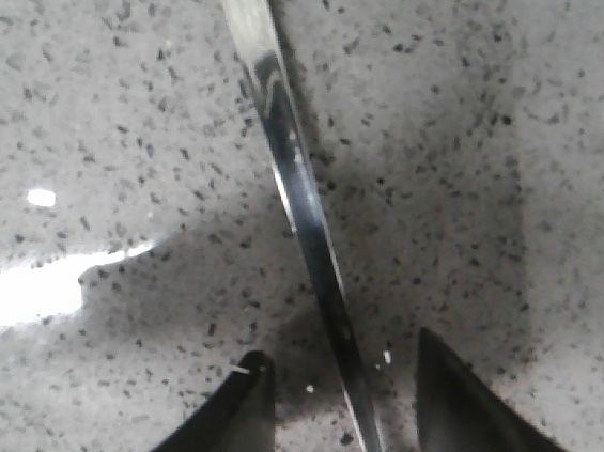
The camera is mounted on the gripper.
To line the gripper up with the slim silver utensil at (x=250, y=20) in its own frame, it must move 7.5 centimeters up.
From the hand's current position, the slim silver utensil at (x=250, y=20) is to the left.
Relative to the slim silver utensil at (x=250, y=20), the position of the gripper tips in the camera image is lower.
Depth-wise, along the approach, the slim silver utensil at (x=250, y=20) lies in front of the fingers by 1.7 centimeters.
